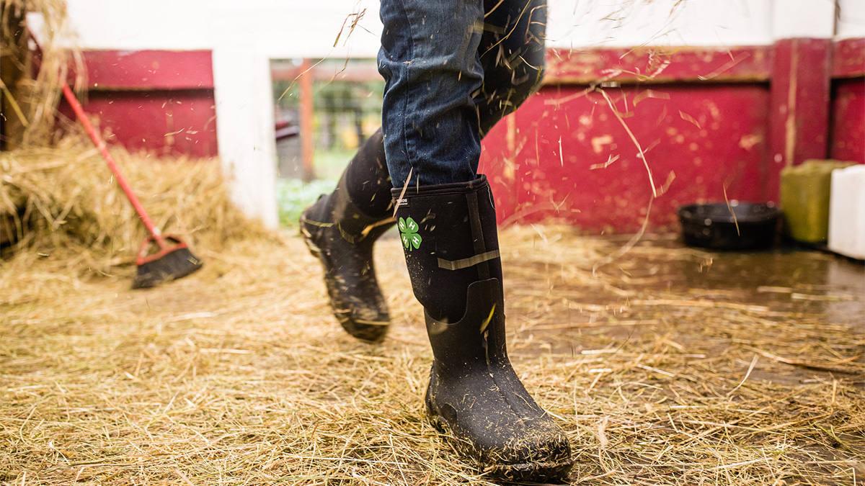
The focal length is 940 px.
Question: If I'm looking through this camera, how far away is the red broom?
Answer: 3.28m.

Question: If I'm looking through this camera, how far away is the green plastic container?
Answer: 3.61m.

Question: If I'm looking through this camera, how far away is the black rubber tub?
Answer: 3.58m.

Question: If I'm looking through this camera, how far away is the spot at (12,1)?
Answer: 3.27m.

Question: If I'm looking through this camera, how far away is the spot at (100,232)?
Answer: 3.39m.

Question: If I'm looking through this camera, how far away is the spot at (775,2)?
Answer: 3.95m.

